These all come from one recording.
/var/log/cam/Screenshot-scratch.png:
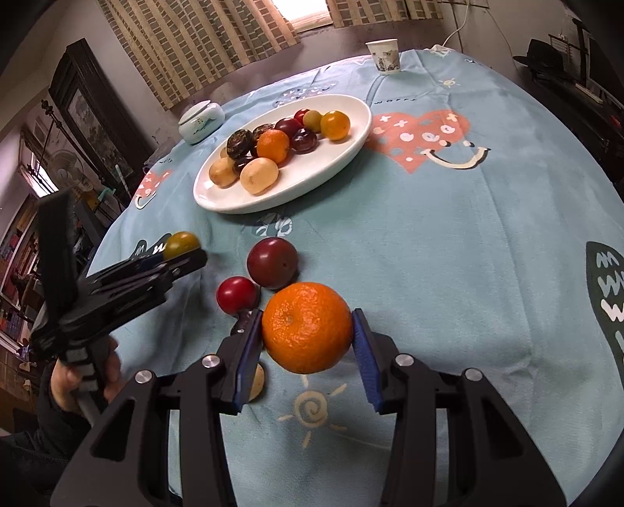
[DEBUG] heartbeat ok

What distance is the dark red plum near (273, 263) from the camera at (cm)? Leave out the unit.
17.2

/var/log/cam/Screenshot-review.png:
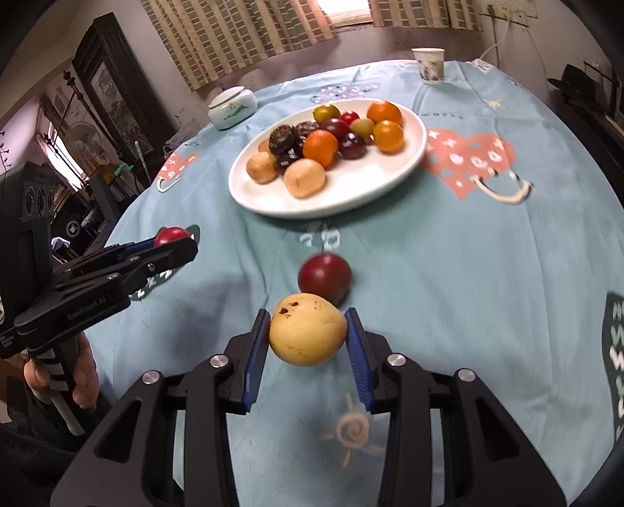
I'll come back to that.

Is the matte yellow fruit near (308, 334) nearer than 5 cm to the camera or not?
no

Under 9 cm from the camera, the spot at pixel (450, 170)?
no

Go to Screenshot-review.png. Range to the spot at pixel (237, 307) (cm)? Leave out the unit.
21.1

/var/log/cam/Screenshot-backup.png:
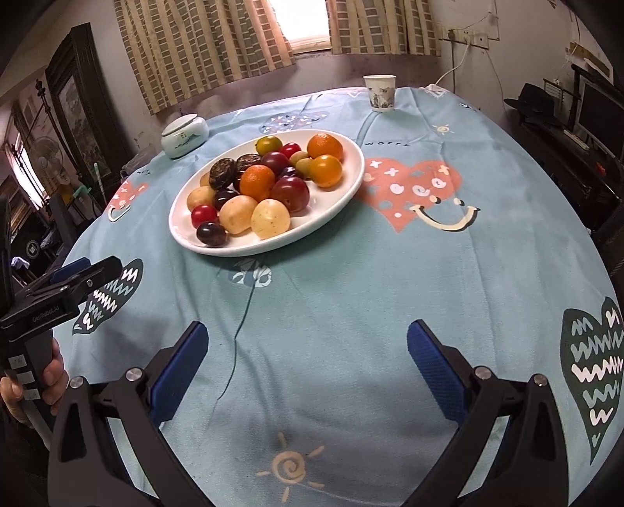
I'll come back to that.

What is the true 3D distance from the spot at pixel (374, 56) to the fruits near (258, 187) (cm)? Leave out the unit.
103.9

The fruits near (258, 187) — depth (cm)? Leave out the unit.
25.7

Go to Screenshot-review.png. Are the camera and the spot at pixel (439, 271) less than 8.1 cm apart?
no

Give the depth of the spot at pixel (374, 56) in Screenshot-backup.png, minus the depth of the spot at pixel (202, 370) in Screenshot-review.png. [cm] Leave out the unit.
70.9

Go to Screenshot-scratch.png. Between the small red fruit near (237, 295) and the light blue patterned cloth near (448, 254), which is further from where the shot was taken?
small red fruit

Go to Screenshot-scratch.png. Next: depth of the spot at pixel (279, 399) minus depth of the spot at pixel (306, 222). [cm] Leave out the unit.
-8.4

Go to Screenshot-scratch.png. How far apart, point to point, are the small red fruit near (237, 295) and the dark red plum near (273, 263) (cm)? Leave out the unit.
3.7

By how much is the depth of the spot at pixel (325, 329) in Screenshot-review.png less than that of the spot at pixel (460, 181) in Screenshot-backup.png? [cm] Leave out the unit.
14.5

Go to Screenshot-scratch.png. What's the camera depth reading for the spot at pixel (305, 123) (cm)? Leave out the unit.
27.9

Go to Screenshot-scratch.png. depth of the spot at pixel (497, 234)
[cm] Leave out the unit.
14.0

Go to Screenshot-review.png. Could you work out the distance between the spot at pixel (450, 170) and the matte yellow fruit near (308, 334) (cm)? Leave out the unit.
23.5

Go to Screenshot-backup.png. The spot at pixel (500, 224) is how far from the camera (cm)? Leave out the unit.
18.8

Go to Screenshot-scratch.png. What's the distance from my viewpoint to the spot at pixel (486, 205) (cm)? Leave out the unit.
15.7

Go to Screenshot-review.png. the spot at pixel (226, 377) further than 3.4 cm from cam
yes

